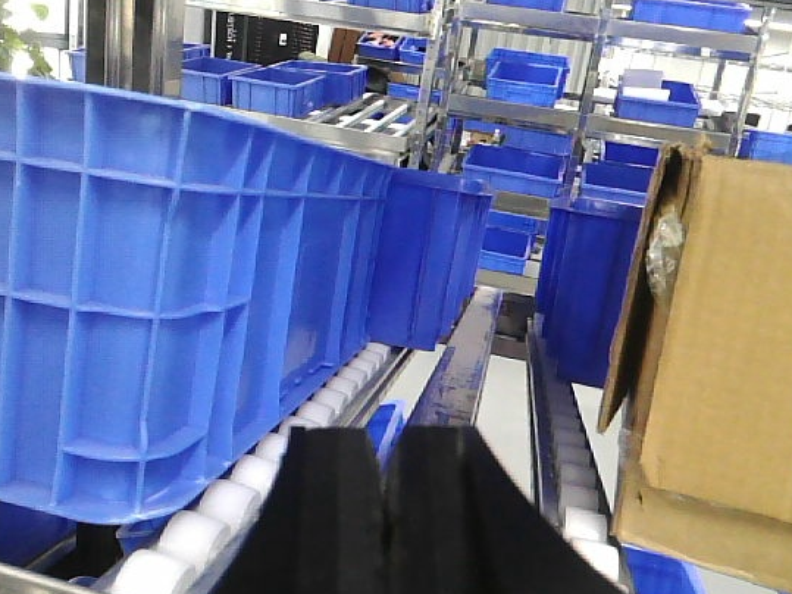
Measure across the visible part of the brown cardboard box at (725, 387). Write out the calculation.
True size ≈ 21.7 cm
Opposite edges: (725, 156), (725, 574)
Size in pixels = 574 - 156 = 418 px
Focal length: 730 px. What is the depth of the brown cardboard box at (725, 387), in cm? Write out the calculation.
Depth = focal length × true size / size in pixels = 730 × 21.7 / 418 = 37.9 cm
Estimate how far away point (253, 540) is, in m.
0.09
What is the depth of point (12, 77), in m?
0.28
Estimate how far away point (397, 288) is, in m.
0.72
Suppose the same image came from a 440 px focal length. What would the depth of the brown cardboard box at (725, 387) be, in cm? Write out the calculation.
Depth = focal length × true size / size in pixels = 440 × 21.7 / 418 = 22.8 cm
